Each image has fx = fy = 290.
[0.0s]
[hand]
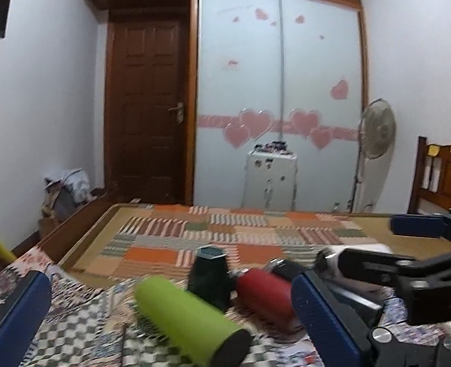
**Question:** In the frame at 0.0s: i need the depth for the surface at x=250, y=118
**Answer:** About 8 feet.

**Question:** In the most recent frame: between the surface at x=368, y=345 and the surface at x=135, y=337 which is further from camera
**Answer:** The surface at x=135, y=337.

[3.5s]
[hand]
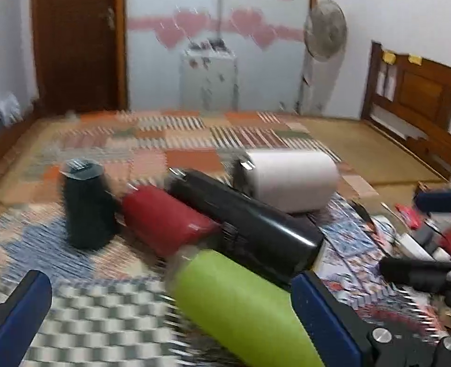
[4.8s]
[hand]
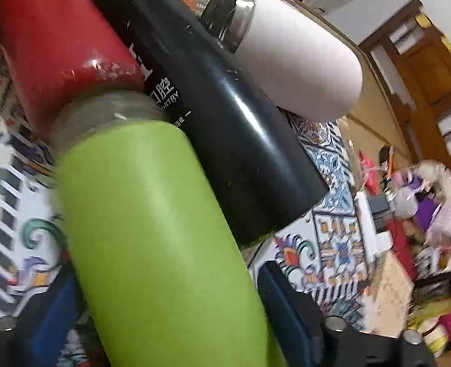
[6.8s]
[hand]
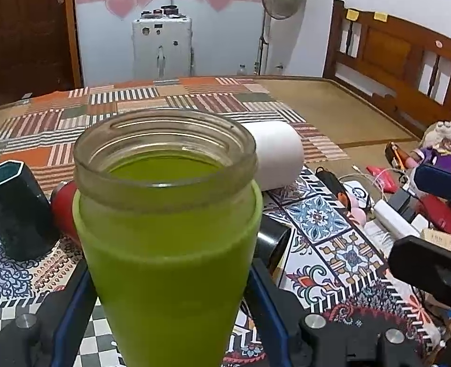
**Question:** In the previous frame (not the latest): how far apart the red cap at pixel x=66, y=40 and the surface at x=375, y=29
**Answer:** About 6 feet.

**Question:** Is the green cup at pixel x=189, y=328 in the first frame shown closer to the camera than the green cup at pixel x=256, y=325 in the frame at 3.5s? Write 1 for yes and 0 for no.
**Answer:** 0

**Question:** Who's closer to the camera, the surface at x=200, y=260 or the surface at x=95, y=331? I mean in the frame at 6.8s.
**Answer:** The surface at x=200, y=260.

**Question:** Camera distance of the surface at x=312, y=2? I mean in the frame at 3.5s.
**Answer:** About 7 feet.

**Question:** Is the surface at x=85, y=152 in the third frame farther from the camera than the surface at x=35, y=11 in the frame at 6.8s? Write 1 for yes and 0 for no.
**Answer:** 0

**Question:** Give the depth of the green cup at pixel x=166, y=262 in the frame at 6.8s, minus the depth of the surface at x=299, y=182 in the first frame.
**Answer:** -8 feet.

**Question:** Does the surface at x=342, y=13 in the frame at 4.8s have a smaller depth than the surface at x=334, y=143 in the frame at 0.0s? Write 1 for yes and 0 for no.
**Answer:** 1

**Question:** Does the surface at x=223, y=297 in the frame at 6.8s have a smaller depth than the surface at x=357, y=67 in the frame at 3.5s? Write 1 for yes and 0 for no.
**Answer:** 1

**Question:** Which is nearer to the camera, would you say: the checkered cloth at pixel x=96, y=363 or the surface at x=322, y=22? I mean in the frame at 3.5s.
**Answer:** The checkered cloth at pixel x=96, y=363.

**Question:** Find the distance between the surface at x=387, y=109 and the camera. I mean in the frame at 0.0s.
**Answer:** About 6 feet.

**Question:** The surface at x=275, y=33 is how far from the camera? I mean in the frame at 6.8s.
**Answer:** About 7 feet.

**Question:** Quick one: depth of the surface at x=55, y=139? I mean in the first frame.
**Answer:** About 6 feet.

